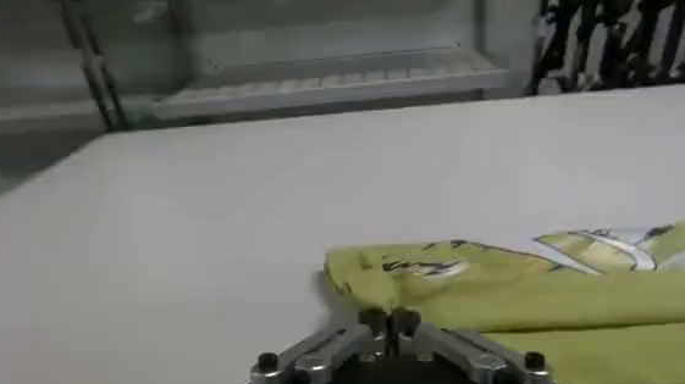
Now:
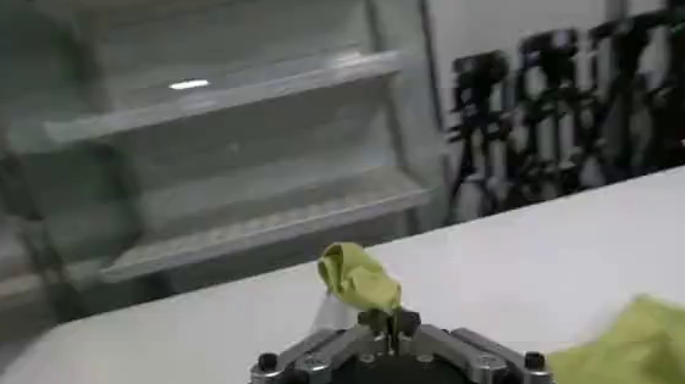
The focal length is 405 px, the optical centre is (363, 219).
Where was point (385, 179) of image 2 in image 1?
[457, 54]
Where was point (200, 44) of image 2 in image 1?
out of view
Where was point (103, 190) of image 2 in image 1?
[159, 22]
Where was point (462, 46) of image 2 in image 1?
out of view
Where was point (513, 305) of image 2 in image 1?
[615, 172]
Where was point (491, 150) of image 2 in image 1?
[591, 36]
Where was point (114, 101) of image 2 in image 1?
out of view
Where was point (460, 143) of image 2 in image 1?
[553, 26]
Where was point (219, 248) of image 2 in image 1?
[272, 99]
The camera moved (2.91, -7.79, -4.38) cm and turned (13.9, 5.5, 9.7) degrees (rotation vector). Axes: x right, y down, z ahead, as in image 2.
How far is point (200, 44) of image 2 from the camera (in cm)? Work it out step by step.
Same point in image 1: out of view, so can't triangulate
Estimated depth ~ 126.7 cm
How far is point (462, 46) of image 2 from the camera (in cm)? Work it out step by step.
Same point in image 1: out of view, so can't triangulate
Estimated depth ~ 155.4 cm
